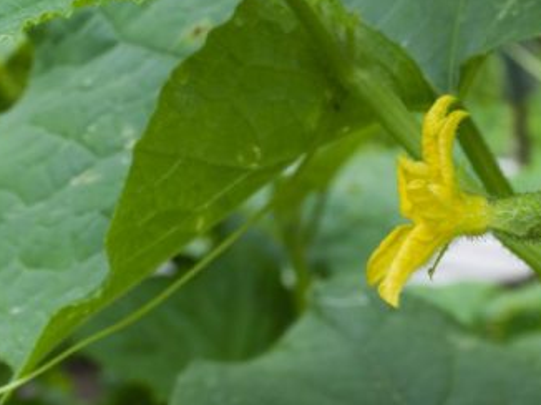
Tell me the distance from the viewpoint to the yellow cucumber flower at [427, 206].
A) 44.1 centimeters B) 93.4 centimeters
A) 44.1 centimeters
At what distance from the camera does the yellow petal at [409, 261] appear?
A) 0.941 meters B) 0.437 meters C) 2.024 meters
B) 0.437 meters
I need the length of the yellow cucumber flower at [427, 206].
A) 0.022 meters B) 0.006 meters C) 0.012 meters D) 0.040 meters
D) 0.040 meters
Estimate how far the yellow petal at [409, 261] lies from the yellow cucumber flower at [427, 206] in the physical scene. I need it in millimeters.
12 millimeters
